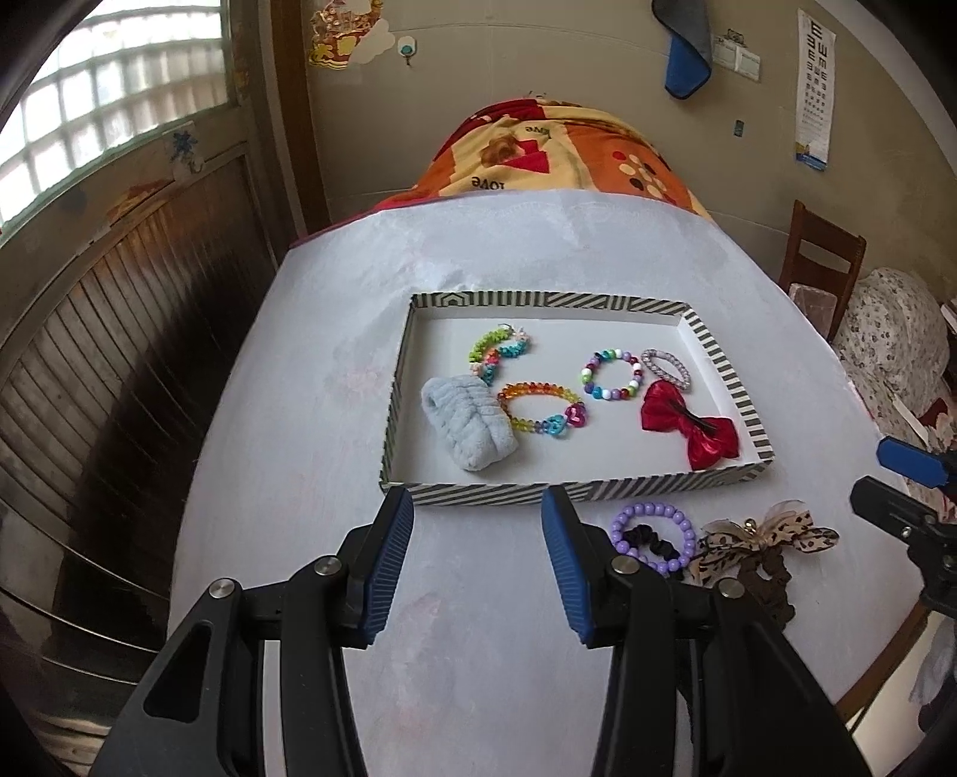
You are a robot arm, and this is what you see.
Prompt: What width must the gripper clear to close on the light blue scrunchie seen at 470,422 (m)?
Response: about 0.05 metres

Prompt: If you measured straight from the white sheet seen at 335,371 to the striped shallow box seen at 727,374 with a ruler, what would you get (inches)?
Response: about 16 inches

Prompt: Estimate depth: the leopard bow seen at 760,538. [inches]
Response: about 9 inches

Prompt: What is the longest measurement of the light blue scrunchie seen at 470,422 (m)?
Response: about 0.08 metres

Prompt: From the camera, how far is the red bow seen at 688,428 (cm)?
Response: about 29 centimetres

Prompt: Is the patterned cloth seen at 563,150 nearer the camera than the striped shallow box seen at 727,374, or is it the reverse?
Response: the striped shallow box

